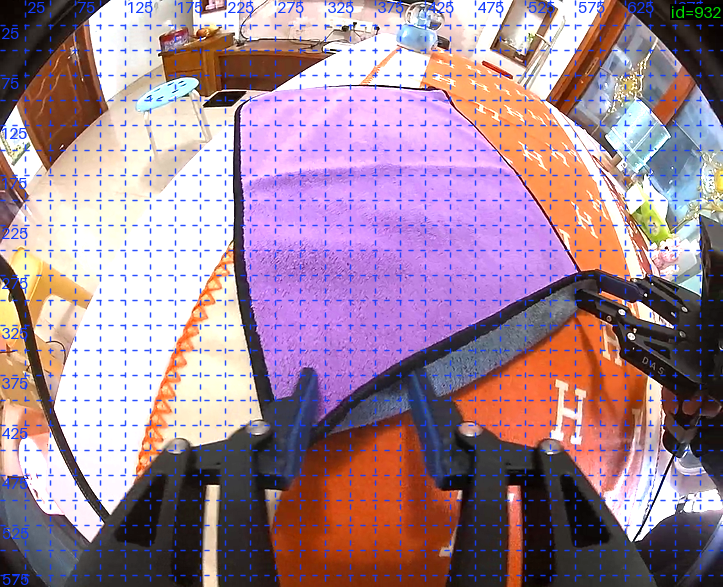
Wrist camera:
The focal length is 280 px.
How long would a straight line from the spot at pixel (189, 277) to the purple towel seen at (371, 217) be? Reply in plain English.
12.6 centimeters
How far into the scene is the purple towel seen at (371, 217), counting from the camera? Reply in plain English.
I'd estimate 18.3 centimeters.
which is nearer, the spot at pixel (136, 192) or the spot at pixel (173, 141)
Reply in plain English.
Should be the spot at pixel (136, 192).
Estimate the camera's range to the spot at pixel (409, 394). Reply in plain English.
It's 11.5 centimeters away.
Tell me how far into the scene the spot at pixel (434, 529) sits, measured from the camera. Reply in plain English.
The spot at pixel (434, 529) sits about 11.5 centimeters away.
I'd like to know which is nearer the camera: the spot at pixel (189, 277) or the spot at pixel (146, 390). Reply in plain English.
Should be the spot at pixel (146, 390).
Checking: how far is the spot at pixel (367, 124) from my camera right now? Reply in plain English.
I'd estimate 23.3 centimeters.
